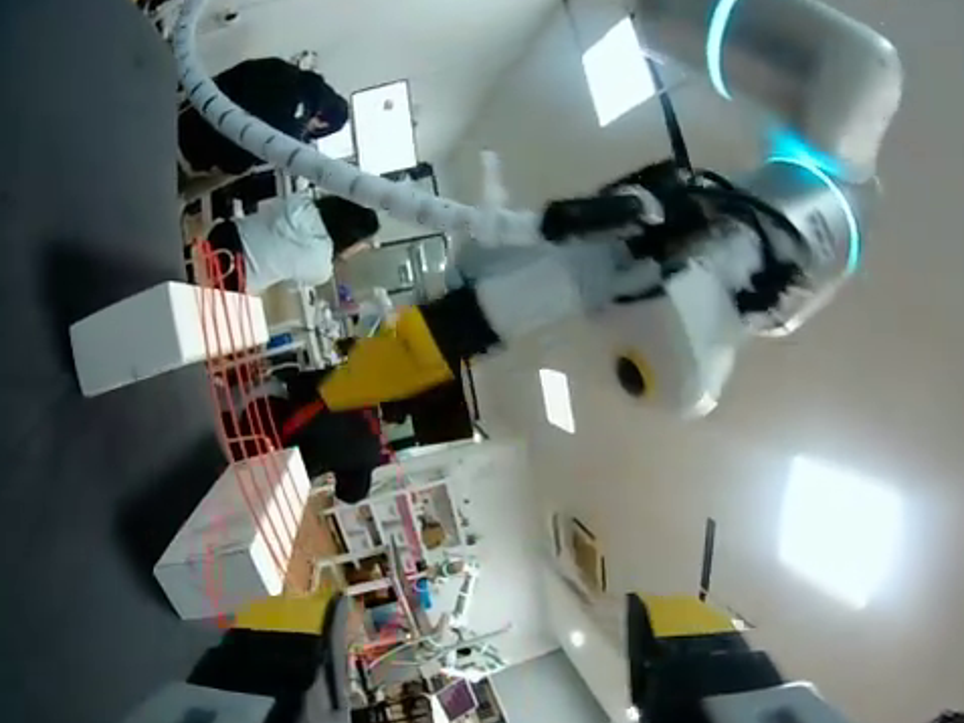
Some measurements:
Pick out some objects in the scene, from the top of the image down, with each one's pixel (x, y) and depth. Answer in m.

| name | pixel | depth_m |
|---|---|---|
| white box | [164, 328] | 0.235 |
| white shelf | [366, 528] | 4.769 |
| white box | [235, 550] | 0.291 |
| computer monitor | [459, 699] | 2.201 |

